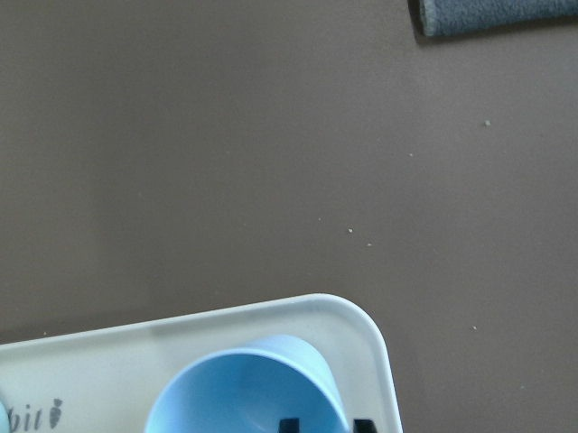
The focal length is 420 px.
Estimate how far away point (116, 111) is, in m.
0.258
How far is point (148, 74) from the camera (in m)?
0.258
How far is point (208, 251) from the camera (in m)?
0.243
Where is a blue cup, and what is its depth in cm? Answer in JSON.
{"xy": [267, 381], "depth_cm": 22.6}
